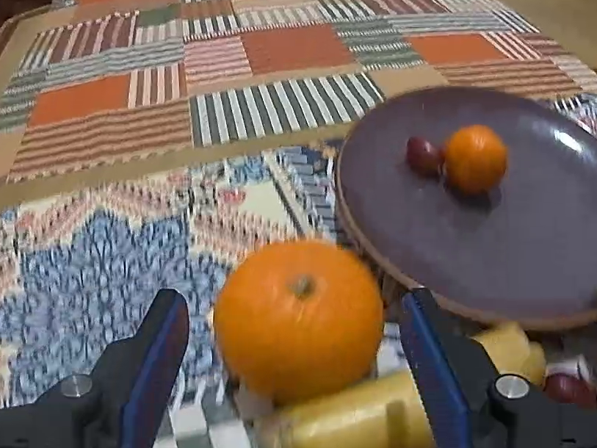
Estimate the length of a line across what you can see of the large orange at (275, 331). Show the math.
Real size ≈ 6.6 cm
Edge pixels: (220, 357), (377, 283)
Size in pixels = √((377 - 220)² + (357 - 283)²) = 174 px
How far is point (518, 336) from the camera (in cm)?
15.5
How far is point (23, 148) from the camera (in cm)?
60.3
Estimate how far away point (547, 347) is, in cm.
18.4
